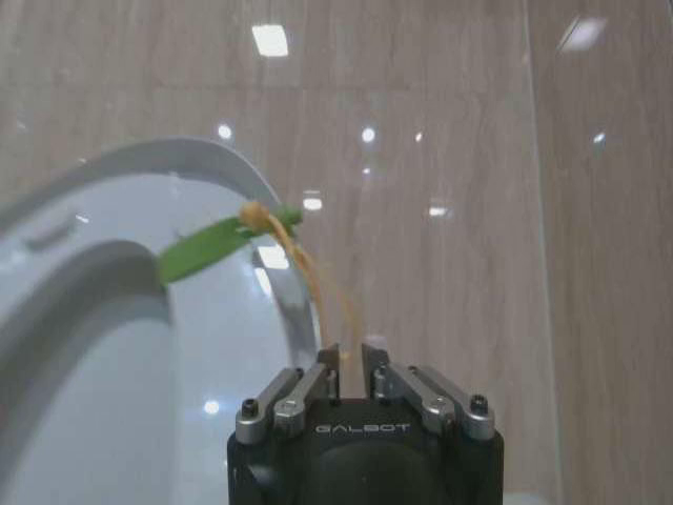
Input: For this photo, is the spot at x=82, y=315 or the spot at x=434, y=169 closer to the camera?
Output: Pretty sure it's the spot at x=82, y=315.
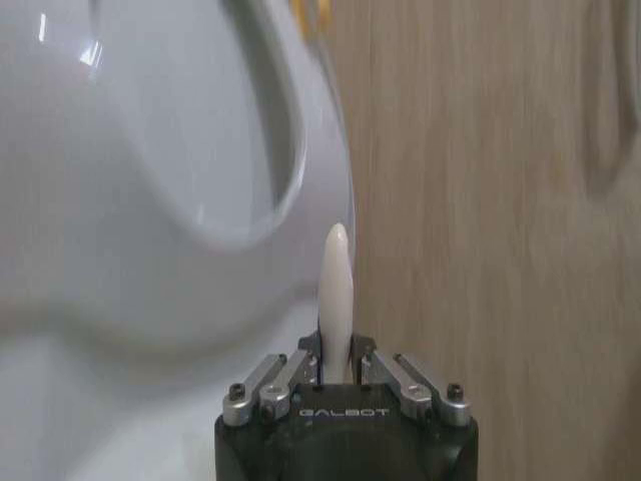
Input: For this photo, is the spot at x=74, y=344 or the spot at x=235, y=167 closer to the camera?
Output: Pretty sure it's the spot at x=74, y=344.
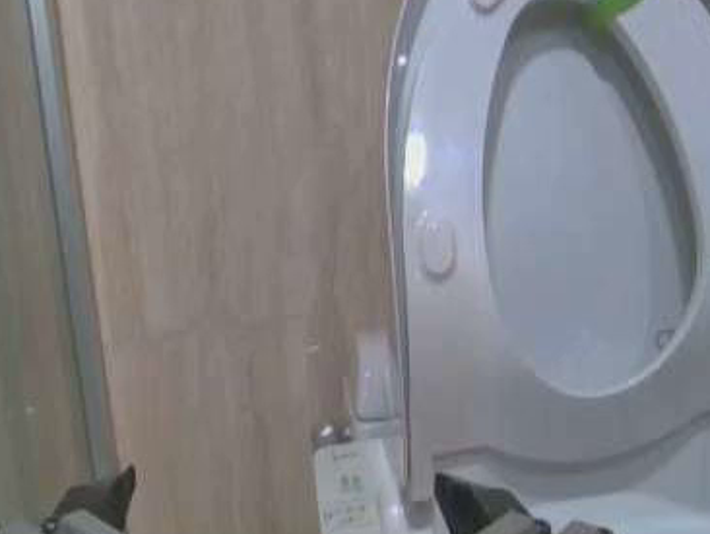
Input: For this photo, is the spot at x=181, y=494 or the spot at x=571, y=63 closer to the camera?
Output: Pretty sure it's the spot at x=571, y=63.
